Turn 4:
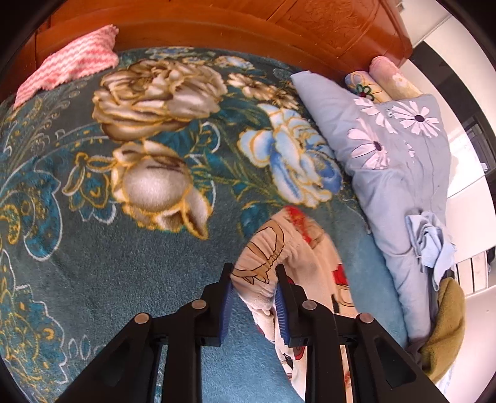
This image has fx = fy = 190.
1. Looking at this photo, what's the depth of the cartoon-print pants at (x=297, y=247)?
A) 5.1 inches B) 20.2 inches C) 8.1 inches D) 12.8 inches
A
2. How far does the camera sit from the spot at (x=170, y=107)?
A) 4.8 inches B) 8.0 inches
B
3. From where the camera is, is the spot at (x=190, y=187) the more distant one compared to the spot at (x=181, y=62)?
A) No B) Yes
A
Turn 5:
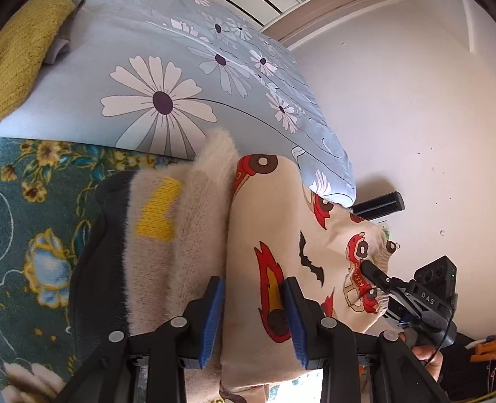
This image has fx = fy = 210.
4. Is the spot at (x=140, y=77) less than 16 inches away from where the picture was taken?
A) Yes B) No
A
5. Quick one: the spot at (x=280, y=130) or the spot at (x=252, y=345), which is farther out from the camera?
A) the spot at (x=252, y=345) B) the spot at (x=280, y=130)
B
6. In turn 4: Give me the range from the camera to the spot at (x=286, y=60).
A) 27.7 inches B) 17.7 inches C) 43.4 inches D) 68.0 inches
B
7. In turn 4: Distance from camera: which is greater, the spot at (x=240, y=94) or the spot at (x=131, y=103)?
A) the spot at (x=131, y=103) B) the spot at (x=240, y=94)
B
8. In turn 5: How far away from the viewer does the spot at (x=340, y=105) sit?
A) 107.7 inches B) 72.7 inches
B
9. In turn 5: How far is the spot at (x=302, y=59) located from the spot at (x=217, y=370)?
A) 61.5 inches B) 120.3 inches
B
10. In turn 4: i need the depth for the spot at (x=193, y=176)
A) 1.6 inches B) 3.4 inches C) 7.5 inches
C
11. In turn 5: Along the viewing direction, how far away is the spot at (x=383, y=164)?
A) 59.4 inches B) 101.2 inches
A
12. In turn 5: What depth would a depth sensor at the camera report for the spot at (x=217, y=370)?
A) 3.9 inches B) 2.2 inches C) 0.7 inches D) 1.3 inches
A
